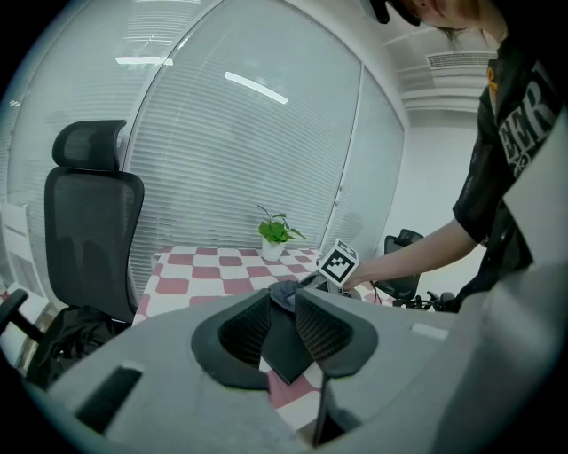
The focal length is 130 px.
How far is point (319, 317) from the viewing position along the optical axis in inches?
2.87

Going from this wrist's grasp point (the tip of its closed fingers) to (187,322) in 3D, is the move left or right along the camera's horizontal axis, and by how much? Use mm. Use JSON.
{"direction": "left", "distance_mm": 58}

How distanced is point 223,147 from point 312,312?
1.969 feet

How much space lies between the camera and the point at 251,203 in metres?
0.598

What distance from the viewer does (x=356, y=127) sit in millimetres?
743

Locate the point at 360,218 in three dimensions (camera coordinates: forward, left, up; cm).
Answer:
(107.6, -66.9, 5.7)

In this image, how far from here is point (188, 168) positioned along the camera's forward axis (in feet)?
1.417

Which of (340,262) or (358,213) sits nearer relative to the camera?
(340,262)

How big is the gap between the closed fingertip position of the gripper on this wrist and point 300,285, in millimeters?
245

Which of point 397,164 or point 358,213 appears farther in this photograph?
point 397,164

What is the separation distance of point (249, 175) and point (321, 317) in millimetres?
584

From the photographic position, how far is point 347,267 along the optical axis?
9.89 inches

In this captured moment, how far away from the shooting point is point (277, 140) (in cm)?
56.1

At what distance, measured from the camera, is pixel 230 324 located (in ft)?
0.197

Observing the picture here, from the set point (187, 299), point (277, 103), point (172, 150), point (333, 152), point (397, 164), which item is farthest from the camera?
point (397, 164)

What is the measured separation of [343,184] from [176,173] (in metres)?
0.927

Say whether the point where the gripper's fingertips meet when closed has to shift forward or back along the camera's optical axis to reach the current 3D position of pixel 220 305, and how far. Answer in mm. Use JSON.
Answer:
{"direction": "back", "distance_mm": 35}

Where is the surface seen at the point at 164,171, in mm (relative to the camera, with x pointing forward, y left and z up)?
(390, 454, 204)

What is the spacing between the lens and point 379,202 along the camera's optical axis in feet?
3.909

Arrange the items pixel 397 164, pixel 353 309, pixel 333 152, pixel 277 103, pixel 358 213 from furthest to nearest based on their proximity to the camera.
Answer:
1. pixel 397 164
2. pixel 358 213
3. pixel 333 152
4. pixel 277 103
5. pixel 353 309

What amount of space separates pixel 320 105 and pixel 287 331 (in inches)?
39.18

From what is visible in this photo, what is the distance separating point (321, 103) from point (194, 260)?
98.9 cm

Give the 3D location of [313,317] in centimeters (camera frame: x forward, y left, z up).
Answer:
(7.9, -2.0, -6.3)

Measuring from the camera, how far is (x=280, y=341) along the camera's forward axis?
21.2 centimetres

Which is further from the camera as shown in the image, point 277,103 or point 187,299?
point 277,103

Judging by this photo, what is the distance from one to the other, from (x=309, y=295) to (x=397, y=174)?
1920 millimetres

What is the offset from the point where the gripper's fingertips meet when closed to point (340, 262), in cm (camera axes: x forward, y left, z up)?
(14.7, -10.7, -2.2)
